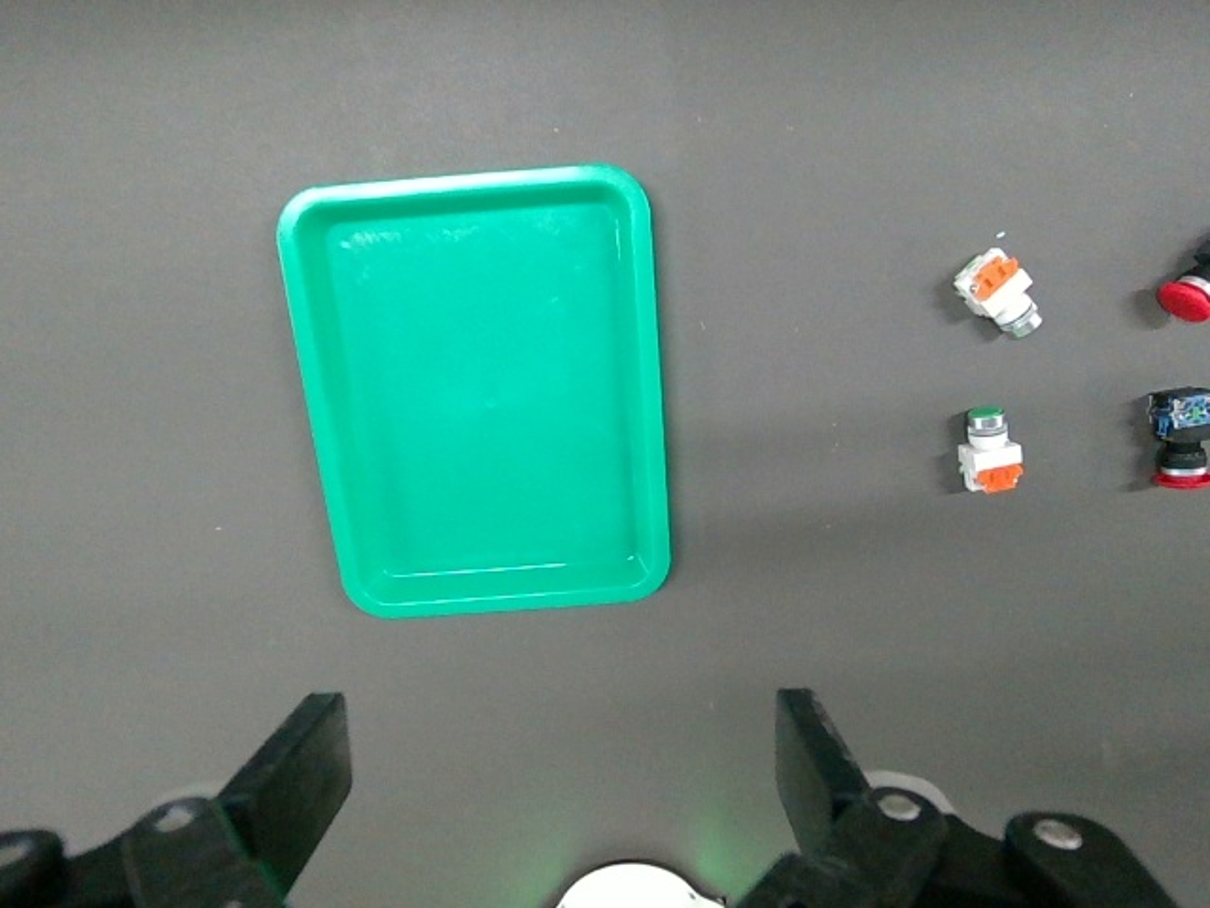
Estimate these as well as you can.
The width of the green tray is 266 millimeters.
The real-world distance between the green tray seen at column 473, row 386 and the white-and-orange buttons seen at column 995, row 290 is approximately 394 millimeters.
